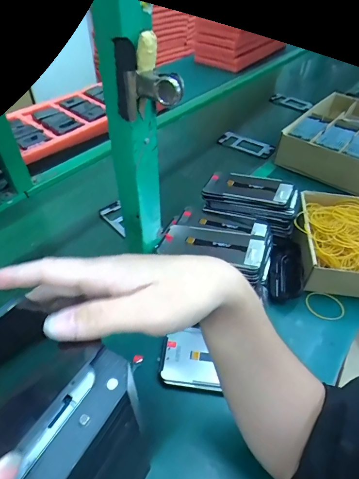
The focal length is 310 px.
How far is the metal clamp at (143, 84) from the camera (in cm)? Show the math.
Endpoints: (126, 37), (126, 121)
True size ≈ 8.1 cm
Apparent size = 121 - 37 = 84 px
Distance from the camera = focal length × true size / apparent size = 310 × 8.1 / 84 = 29.9 cm
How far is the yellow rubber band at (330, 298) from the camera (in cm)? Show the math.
Endpoints: (304, 302), (344, 311)
True size ≈ 6.7 cm
Apparent size = √((344 - 304)² + (311 - 302)²) = 41 px
Distance from the camera = focal length × true size / apparent size = 310 × 6.7 / 41 = 50.7 cm
